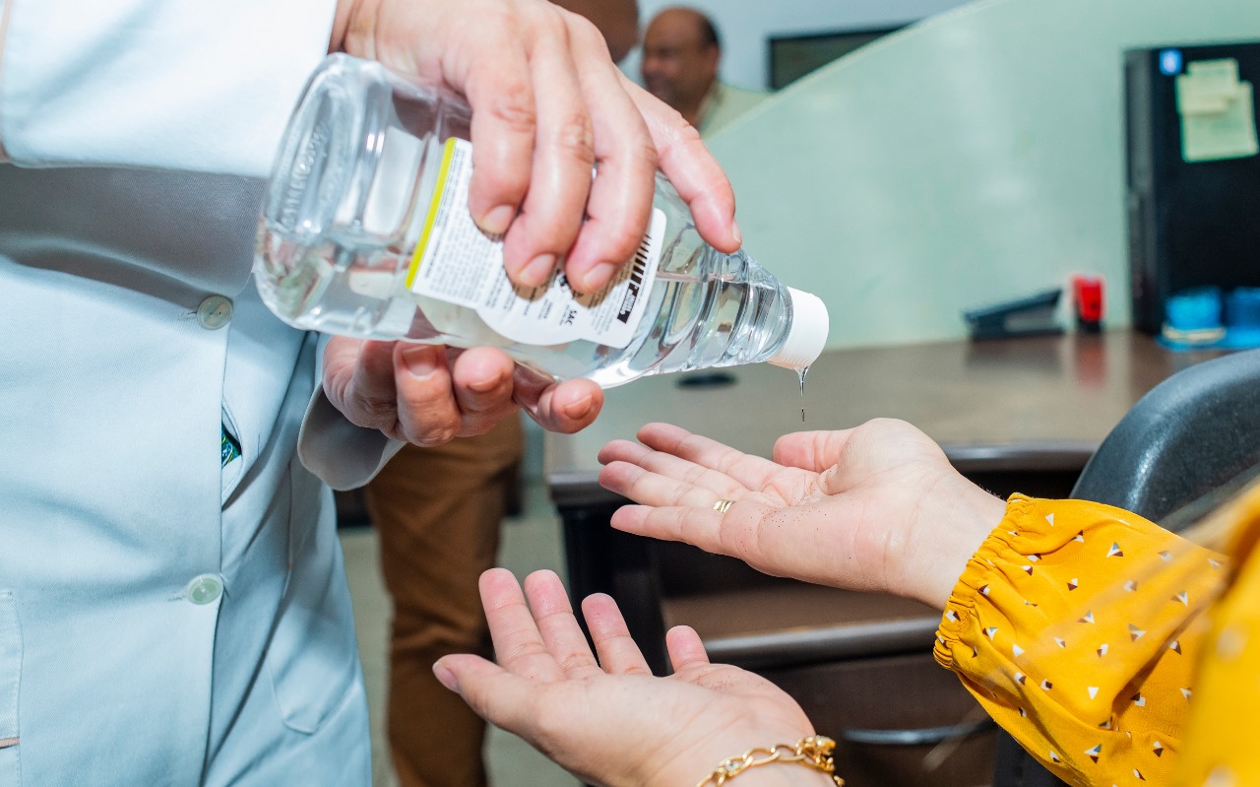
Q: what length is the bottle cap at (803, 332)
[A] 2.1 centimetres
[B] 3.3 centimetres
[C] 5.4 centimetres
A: [B] 3.3 centimetres
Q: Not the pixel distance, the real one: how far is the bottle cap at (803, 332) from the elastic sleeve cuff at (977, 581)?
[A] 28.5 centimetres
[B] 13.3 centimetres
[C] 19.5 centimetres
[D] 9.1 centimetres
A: [B] 13.3 centimetres
